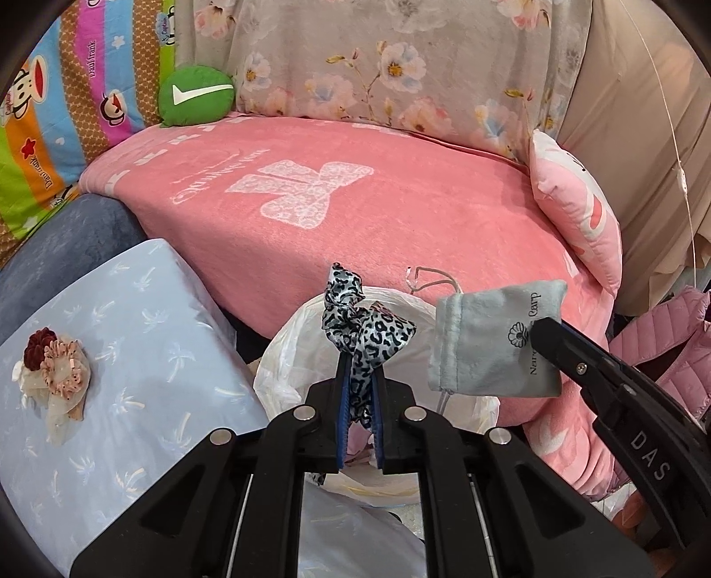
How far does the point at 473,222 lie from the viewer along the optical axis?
1.515 feet

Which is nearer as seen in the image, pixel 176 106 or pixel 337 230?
pixel 337 230

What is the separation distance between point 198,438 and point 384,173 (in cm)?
56.2

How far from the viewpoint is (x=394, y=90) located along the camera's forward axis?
2.290ft

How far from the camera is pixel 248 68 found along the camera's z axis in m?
0.73

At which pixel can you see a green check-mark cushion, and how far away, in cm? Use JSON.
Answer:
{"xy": [196, 96], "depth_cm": 74.4}

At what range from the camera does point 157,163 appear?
0.53m

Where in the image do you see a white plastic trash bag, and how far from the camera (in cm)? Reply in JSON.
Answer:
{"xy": [283, 355], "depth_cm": 27.1}

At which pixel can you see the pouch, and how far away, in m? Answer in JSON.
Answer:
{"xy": [489, 341], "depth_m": 0.151}

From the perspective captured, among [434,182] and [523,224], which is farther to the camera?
[434,182]

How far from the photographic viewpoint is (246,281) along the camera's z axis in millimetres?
438

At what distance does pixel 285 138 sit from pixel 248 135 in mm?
131

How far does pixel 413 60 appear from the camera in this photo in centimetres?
59.5

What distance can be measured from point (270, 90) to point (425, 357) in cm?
107.6

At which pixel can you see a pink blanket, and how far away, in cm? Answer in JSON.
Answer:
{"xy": [378, 209], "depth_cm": 44.8}

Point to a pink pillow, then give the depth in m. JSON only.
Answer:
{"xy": [577, 209], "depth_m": 0.424}

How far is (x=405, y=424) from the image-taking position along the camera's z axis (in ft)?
0.24

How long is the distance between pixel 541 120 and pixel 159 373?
1.04 meters

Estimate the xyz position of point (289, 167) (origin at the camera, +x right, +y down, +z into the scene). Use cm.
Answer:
(-15.1, -26.0, 52.3)

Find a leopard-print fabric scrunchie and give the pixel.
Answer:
(362, 331)

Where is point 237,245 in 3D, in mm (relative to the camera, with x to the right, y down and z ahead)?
(-194, -72, 396)

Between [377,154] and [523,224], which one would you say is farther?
[377,154]

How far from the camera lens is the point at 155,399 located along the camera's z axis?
0.22 m
